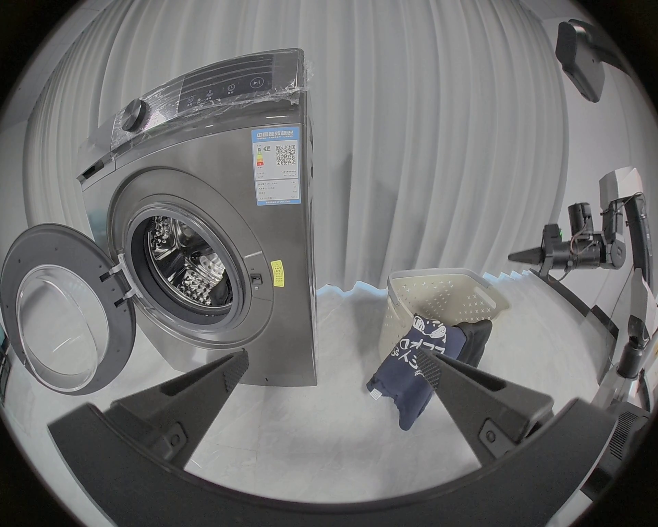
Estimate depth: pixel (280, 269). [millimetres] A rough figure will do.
302
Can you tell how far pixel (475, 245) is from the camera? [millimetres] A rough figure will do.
927
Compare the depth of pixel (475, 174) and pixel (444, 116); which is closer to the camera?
pixel (444, 116)
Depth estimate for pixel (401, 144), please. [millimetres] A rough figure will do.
653
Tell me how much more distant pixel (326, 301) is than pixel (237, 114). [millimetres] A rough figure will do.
786
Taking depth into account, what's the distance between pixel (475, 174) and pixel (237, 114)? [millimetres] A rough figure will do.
1100
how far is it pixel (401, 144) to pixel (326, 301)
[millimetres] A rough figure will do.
855
